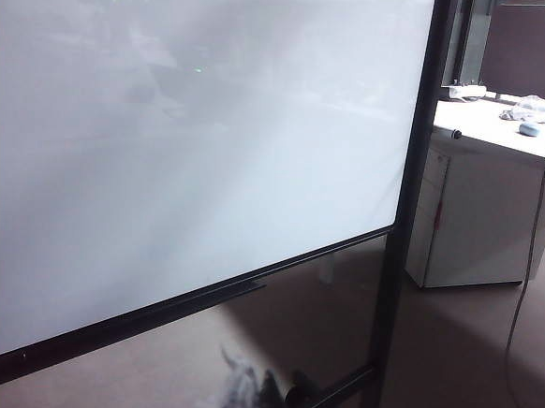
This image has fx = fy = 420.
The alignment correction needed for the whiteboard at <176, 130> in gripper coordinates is 119 mm left and 56 mm down.
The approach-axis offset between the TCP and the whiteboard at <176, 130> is 362 mm.
